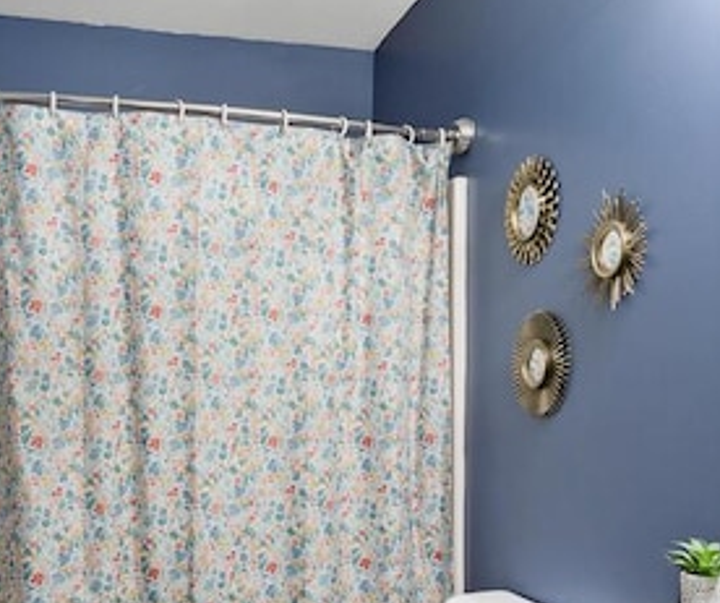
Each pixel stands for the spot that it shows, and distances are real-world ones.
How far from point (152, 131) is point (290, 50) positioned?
38.5 inches

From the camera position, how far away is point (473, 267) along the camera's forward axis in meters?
2.80

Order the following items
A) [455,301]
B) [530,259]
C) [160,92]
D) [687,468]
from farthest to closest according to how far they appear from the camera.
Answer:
[160,92], [455,301], [530,259], [687,468]

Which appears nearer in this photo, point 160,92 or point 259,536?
point 259,536

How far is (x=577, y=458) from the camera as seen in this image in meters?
2.15

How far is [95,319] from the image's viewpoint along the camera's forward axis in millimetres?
2584

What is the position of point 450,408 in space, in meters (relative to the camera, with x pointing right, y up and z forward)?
(0.25, -0.31, 2.81)

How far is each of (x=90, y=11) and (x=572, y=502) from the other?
2.13 metres

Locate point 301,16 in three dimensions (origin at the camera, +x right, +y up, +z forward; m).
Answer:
(-0.18, 0.87, 3.29)

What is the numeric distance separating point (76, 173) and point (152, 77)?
2.75 ft

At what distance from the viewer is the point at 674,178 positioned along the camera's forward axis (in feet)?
6.19

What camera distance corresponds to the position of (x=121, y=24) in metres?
3.33

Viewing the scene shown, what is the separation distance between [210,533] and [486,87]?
1.36m

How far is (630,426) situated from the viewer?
1.96m

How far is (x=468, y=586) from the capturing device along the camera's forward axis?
2.72 metres

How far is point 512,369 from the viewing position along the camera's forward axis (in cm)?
249

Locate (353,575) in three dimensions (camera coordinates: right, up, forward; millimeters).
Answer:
(-17, -756, 2701)

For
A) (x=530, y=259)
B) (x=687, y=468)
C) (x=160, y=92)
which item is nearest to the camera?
(x=687, y=468)

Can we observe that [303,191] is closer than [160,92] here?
Yes

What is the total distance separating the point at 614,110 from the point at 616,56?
0.11 m

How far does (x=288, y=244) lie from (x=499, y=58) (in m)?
0.72

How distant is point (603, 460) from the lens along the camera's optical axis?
2041 millimetres

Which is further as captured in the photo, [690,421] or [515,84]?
[515,84]
